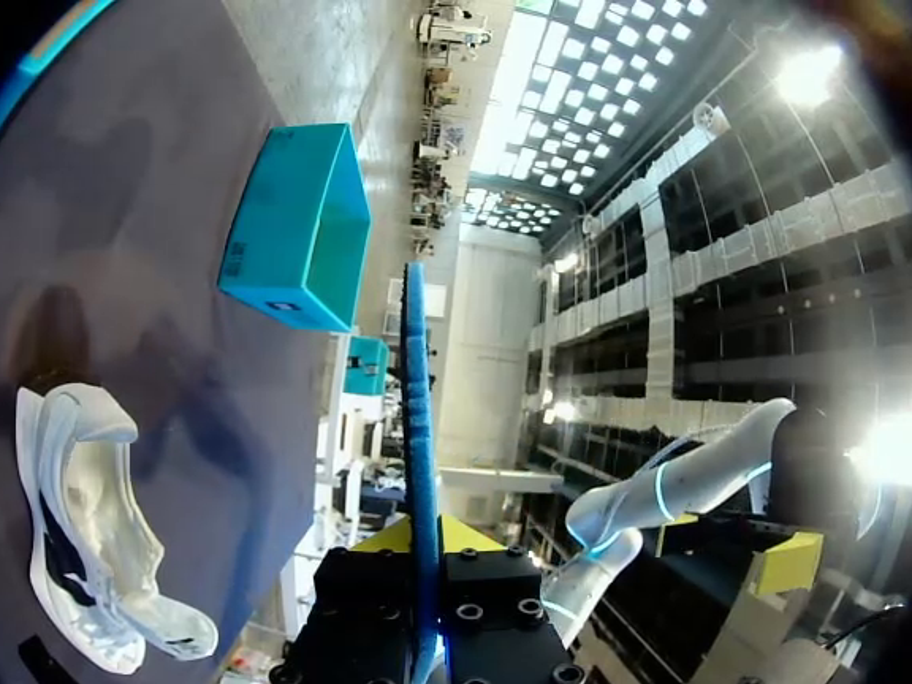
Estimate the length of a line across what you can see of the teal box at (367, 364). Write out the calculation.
True span ≈ 28.8 cm
Edge pixels: (363, 395), (371, 337)
Span in the image = √((371 - 363)² + (395 - 337)²) = 59 px
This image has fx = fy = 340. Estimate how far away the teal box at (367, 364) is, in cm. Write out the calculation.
Depth = focal length × true span / span in the image = 340 × 28.8 / 59 = 166.0 cm
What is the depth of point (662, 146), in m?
3.80
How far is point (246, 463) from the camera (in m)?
0.55
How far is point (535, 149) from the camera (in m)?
5.53
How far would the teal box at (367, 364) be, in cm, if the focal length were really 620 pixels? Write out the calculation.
Depth = focal length × true span / span in the image = 620 × 28.8 / 59 = 302.6 cm
